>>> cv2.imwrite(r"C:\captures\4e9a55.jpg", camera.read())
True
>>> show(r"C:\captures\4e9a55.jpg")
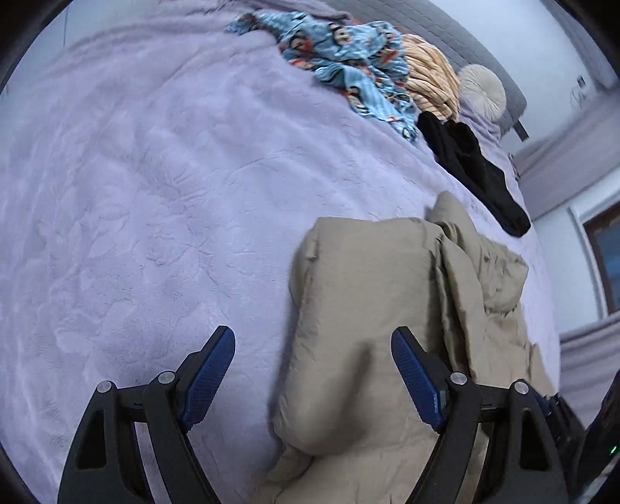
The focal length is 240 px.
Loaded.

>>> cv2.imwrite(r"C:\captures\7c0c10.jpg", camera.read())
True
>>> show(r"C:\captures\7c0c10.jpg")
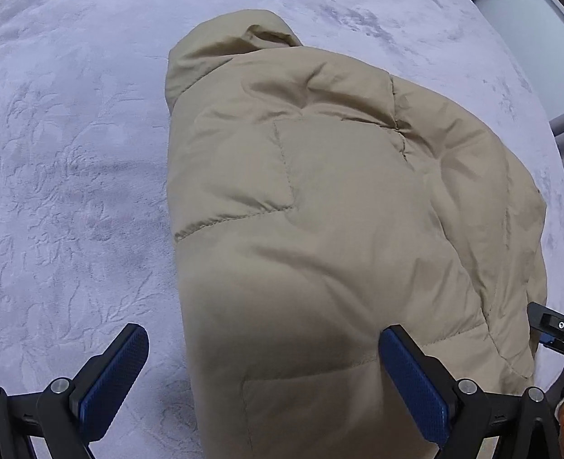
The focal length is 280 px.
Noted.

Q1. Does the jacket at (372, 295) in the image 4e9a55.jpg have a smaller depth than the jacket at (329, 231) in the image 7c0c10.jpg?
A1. no

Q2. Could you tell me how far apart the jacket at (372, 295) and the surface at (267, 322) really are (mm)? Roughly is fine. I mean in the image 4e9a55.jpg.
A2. 78

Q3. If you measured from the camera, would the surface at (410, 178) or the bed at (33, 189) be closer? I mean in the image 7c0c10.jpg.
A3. surface at (410, 178)

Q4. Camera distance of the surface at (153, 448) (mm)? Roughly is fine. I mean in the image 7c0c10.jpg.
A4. 153

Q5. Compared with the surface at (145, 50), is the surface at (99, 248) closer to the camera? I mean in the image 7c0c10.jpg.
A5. yes

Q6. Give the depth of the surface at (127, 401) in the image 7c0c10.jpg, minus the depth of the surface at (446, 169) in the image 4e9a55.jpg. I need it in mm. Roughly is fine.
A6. -248

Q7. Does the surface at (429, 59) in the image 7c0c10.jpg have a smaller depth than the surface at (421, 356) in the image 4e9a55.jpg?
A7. no

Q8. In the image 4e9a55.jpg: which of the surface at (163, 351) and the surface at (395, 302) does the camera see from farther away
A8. surface at (395, 302)

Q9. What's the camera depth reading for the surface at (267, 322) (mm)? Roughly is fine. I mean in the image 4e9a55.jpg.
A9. 167

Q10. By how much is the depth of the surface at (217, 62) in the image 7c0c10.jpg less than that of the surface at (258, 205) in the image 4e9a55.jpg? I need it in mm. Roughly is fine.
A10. 45

